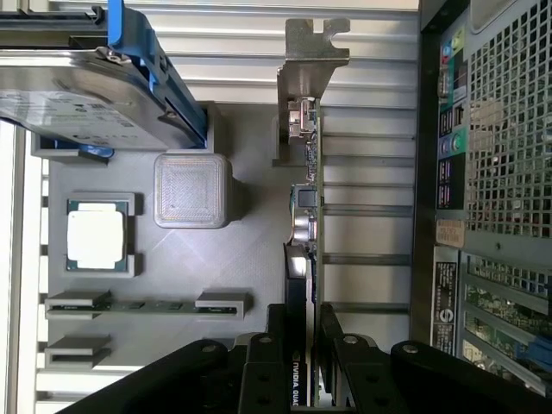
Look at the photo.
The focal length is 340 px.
Q1. What distance is the silver bracket at (312, 60) from the camera at, in mm? No need to be exact.
A1. about 128 mm

Q2. Which is nearer in depth, the hard drive at (78, 96) or the point at (308, 60)?
A2. the point at (308, 60)

Q3. Please give distance of the point at (56, 72) from the hard drive at (78, 96). (in mm) No need to be exact.
A3. about 23 mm

Q4. Find out if the point at (351, 316) is farther than 530 mm from the camera
True or false?
A4. false

